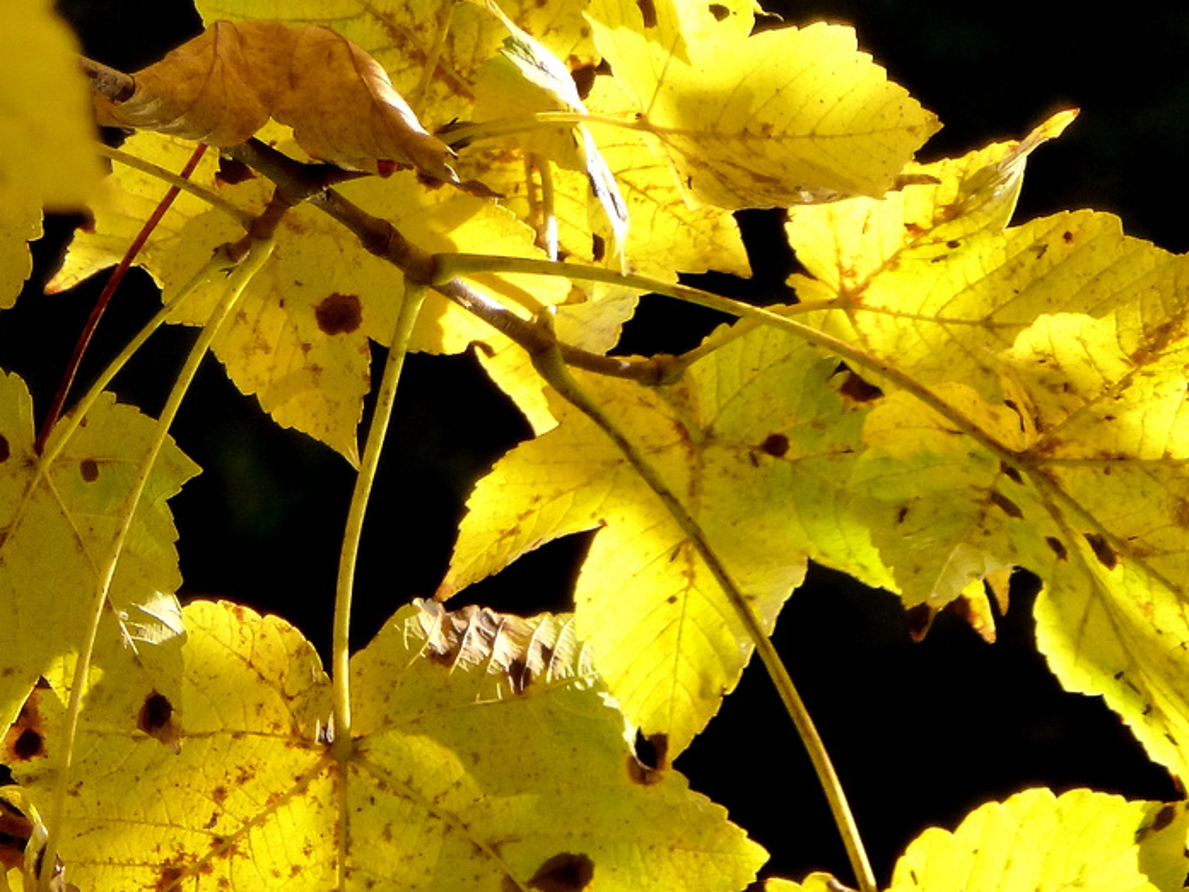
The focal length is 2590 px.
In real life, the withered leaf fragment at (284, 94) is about 43 mm long.
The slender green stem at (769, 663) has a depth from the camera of 373 mm.
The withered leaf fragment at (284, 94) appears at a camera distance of 315 mm.
